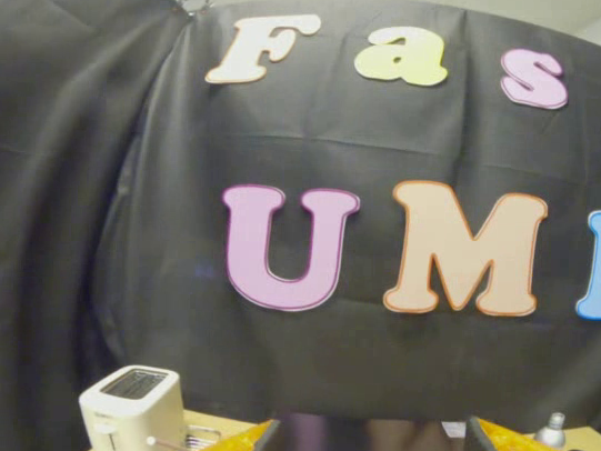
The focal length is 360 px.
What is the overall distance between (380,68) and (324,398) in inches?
37.34

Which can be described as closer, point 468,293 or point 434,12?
point 468,293

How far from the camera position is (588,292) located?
653 mm

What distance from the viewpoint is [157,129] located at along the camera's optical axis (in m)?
0.932

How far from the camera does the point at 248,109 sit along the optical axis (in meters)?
0.911

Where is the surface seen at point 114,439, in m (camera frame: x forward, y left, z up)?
(0.402, 0.305, -0.336)

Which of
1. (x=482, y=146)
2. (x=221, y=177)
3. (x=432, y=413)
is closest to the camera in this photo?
(x=432, y=413)

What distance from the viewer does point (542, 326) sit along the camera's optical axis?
0.667 metres

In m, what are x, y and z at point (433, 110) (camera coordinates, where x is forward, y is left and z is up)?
(0.811, -0.305, 0.334)

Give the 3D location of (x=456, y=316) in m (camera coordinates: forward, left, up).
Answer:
(0.708, -0.332, -0.220)

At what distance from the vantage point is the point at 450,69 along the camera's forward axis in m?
0.829

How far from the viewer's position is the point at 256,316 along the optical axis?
2.610 ft

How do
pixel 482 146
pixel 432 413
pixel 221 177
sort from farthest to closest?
1. pixel 221 177
2. pixel 482 146
3. pixel 432 413

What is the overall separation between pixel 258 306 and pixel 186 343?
0.732 feet

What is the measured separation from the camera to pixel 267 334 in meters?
0.782

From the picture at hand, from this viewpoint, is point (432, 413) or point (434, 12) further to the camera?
point (434, 12)

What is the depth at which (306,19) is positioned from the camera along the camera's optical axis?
0.963 metres

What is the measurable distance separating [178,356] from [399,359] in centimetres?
53.6

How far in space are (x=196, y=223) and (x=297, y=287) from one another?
0.307m

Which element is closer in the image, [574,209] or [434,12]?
[574,209]

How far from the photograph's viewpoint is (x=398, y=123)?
821 mm

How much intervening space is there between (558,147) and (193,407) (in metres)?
1.195

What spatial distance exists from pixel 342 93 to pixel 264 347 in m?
0.723
